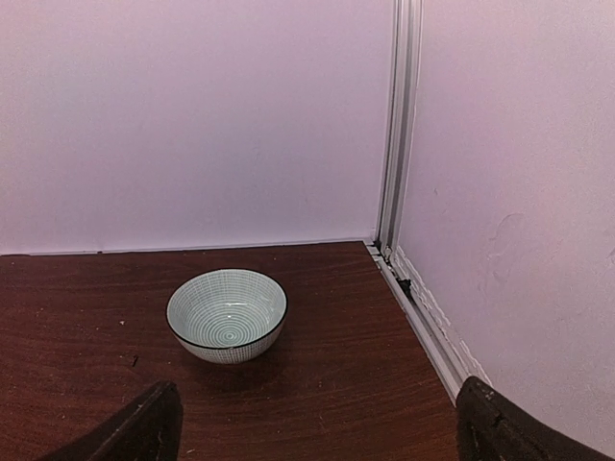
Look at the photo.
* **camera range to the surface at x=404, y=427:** 23cm.
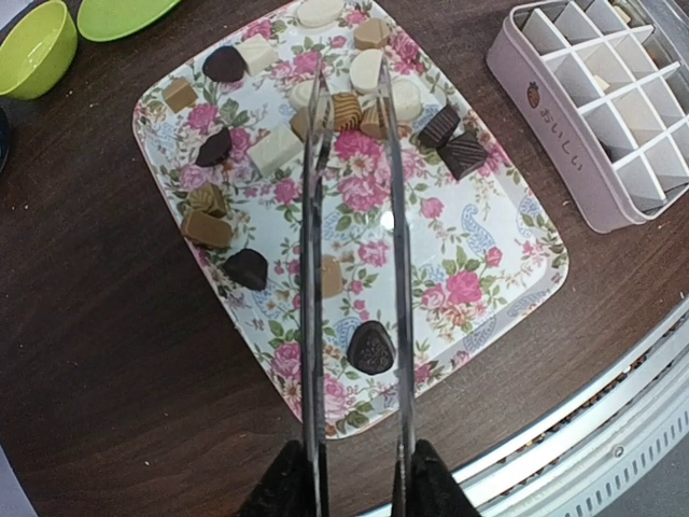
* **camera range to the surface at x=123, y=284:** 24cm.
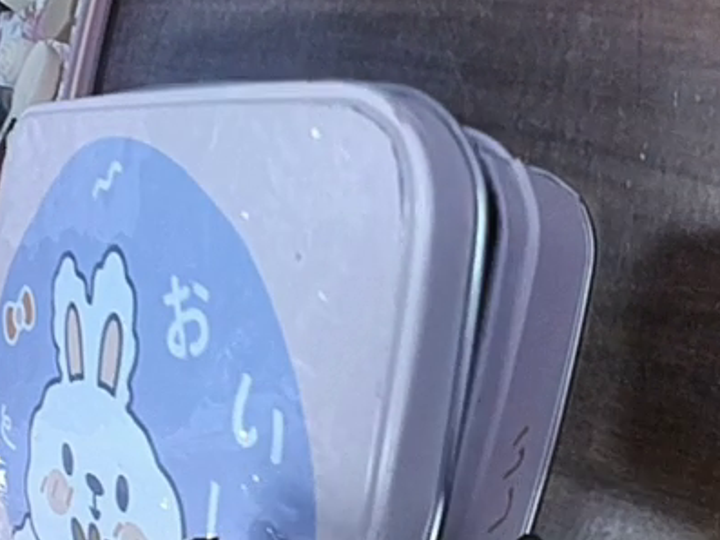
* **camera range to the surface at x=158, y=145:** 12cm.
